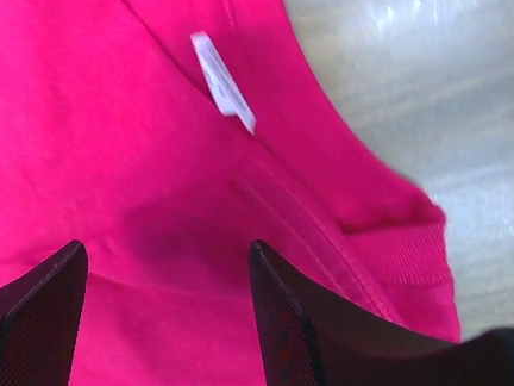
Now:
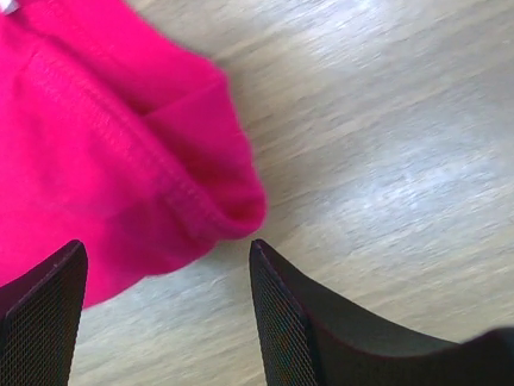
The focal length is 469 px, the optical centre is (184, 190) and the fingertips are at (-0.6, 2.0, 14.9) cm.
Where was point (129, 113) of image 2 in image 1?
[332, 228]
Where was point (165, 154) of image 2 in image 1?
[364, 272]
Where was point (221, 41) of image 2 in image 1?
[428, 173]
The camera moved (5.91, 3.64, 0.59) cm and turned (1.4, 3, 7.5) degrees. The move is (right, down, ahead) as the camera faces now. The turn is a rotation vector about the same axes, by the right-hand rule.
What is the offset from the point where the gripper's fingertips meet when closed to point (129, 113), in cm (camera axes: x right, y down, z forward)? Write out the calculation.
In image 1: (332, 228)
Lens distortion: small
Without the rotation = (332, 228) rotated by (-1.4, -3, -7.5) degrees = (310, 221)
Disparity in x = 310 − 129 = 181 px
Pixels from centre = 310 − 184 = 126 px
Depth = (focal length × move right − pixels from centre × move ahead) / disparity = (469 × 5.91 − 126 × 0.59) / 181 = (2771.79 − 74.34) / 181 = 2697.45 / 181 = 14.9 cm
Right of the camera = (x − centre x) × depth / focal length = (129 − 184) × 14.9 / 469 = -1.7 cm
Down from the camera = (y − centre y) × depth / focal length = (113 − 190) × 14.9 / 469 = -2.4 cm
From the fingertips = (right, down, depth) − fingertips = (-1.7, -2.4, 14.9) − (-0.6, 2.0, 14.9) = (-1.1, -4.4, 0.0) cm
Would closing now pinch that exact spot? no
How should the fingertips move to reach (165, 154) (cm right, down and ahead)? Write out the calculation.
In image 1: (364, 272)
Lens distortion: small
Without the rotation = (364, 272) rotated by (-1.4, -3, -7.5) degrees = (347, 260)
Disparity in x = 347 − 165 = 182 px
Pixels from centre = 347 − 184 = 163 px
Depth = (focal length × move right − pixels from centre × move ahead) / disparity = (469 × 5.91 − 163 × 0.59) / 182 = (2771.79 − 96.17) / 182 = 2675.62 / 182 = 14.7 cm
Right of the camera = (x − centre x) × depth / focal length = (165 − 184) × 14.7 / 469 = -0.6 cm
Down from the camera = (y − centre y) × depth / focal length = (154 − 190) × 14.7 / 469 = -1.1 cm
From the fingertips = (right, down, depth) − fingertips = (-0.6, -1.1, 14.7) − (-0.6, 2.0, 14.9) = (0.0, -3.1, -0.2) cm
Would closing now pinch that exact spot? no
